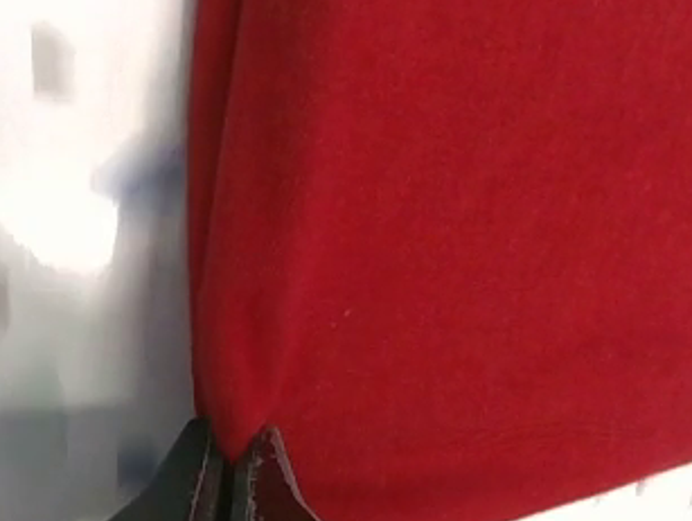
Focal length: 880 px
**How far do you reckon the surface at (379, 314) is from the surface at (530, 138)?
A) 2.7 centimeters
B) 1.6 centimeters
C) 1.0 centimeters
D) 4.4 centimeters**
D

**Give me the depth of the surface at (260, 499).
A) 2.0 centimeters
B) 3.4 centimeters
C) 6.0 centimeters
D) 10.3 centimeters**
D

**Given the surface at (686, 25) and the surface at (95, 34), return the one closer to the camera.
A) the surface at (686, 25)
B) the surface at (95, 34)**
B

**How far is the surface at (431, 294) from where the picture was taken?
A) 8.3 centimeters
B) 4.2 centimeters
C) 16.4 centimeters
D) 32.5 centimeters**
C

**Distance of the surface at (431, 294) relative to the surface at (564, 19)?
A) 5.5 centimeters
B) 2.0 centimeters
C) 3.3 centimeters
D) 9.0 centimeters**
A

